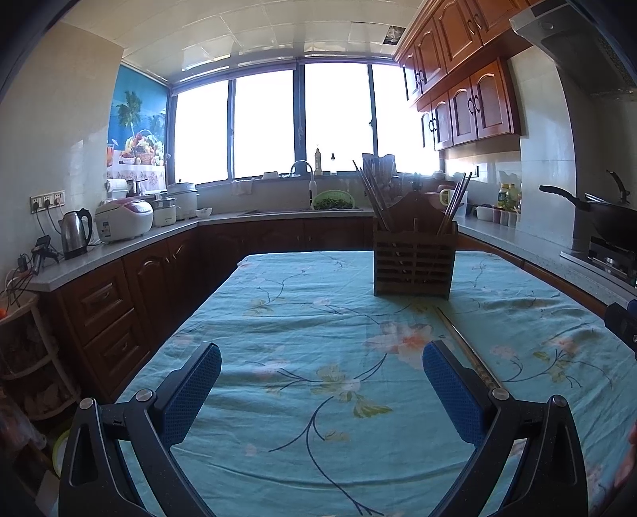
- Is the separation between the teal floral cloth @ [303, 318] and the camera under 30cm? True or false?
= false
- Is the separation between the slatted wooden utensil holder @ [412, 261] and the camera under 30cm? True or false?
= false
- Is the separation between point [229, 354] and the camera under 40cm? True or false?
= true
